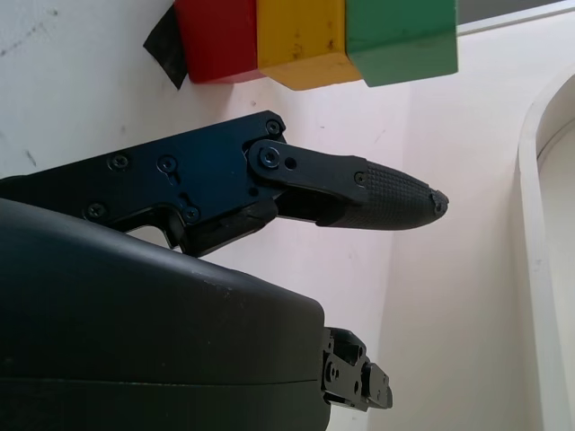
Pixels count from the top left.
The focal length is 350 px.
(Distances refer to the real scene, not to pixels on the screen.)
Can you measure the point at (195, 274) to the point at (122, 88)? Best guess: 0.140 m.
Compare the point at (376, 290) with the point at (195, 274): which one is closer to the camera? The point at (195, 274) is closest.
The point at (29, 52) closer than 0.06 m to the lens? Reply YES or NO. NO
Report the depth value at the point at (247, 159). Somewhere near 0.091 m.
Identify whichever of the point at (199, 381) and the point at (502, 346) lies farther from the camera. the point at (502, 346)
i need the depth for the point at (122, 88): Around 0.166 m.
